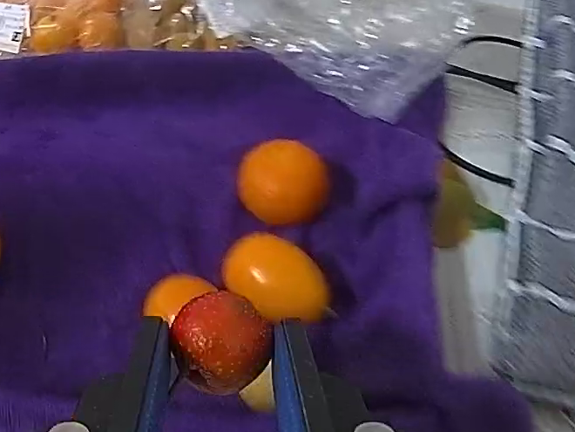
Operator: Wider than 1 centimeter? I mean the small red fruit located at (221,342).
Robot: yep
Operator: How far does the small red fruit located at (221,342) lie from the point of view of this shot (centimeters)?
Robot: 10.9
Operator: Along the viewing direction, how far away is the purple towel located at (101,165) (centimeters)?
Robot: 27.7
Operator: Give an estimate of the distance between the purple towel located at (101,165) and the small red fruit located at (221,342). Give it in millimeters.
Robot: 186
